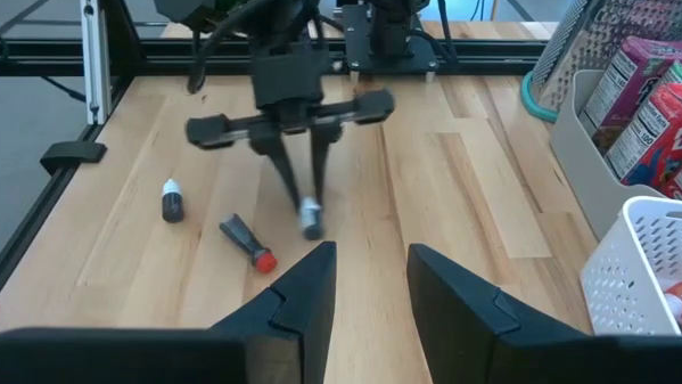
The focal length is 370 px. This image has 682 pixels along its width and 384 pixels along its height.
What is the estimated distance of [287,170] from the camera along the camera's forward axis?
323mm

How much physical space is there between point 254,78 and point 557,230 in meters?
0.306

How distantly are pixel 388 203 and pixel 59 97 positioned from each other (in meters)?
0.458

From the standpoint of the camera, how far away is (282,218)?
13.87 inches

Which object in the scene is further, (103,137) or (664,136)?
(103,137)

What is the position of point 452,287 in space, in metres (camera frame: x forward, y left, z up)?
(0.074, -0.022, -0.019)

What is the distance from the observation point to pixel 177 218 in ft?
1.124

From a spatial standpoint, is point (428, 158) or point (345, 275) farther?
point (428, 158)

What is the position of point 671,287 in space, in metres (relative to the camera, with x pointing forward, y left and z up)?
(0.295, -0.269, -0.078)

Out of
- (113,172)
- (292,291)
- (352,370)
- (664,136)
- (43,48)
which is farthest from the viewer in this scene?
(43,48)

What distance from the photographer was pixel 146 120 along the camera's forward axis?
0.449 m

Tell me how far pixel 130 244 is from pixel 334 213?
185 mm

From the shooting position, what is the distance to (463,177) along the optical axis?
0.394 meters

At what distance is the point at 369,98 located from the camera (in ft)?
1.051

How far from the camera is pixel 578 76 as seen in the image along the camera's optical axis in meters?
0.390

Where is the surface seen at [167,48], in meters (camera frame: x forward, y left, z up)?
(0.528, 0.248, 0.206)

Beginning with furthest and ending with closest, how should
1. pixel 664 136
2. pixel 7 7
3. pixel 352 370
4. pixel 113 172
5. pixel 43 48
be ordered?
pixel 7 7
pixel 43 48
pixel 113 172
pixel 664 136
pixel 352 370

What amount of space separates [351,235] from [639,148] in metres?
0.260

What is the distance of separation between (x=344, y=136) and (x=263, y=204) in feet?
0.436

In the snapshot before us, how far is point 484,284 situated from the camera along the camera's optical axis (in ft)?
0.249

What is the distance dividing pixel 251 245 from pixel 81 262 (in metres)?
0.147

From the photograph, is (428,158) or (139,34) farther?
(139,34)

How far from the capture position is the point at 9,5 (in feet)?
8.710
